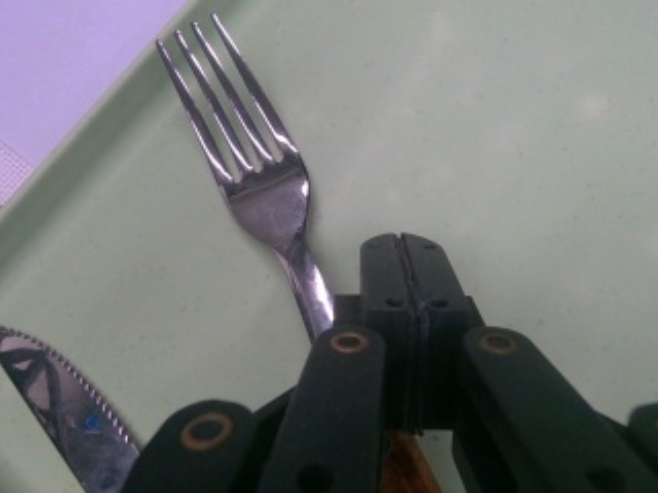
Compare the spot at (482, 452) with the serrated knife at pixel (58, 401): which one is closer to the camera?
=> The spot at (482, 452).
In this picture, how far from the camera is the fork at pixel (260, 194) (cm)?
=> 12.4 cm.
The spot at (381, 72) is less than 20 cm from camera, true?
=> Yep.
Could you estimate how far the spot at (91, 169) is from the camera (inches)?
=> 5.1 in.
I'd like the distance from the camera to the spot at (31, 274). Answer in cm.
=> 12.8 cm.
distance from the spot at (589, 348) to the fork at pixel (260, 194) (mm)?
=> 92 mm.
